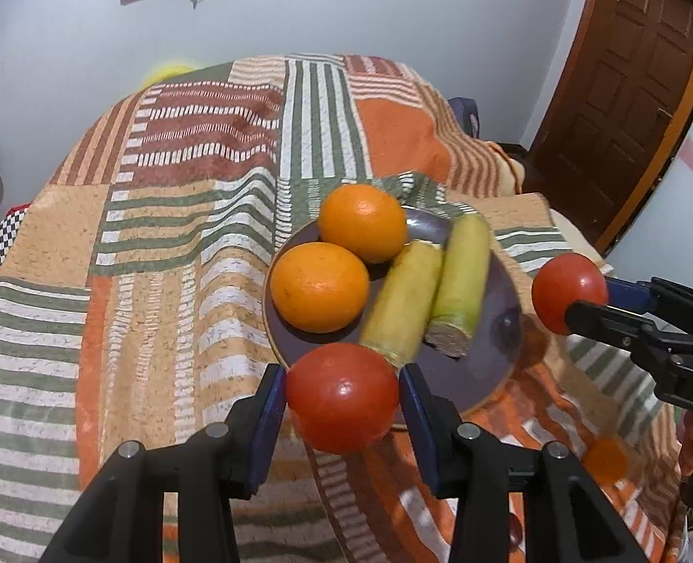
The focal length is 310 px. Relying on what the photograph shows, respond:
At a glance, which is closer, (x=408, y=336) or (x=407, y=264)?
(x=408, y=336)

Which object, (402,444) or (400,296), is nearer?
(402,444)

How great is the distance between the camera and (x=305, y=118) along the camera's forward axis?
1.187 feet

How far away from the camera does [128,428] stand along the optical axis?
0.14 meters

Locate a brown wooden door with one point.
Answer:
(625,94)

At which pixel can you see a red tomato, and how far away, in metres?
[342, 396], 0.102 metres

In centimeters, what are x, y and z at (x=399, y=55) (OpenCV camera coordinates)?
(23.0, -99.6, 107.6)

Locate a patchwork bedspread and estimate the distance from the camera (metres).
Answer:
(168,230), 0.250 metres

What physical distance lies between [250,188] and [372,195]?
11.8 cm

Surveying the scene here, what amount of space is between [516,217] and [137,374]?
0.39 metres

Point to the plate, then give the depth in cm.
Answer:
(464, 376), 19.0 cm

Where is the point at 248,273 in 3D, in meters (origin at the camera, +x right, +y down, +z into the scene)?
(-0.068, -0.006, 0.206)

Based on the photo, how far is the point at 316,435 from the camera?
0.343ft

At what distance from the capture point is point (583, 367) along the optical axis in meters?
0.20

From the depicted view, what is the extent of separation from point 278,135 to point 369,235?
0.22 metres

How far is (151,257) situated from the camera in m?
0.23

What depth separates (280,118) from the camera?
35.8cm

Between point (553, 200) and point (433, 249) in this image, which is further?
point (553, 200)

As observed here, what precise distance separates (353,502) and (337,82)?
51.6 cm

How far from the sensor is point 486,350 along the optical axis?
0.20 metres

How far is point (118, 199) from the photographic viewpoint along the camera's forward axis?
0.24 m
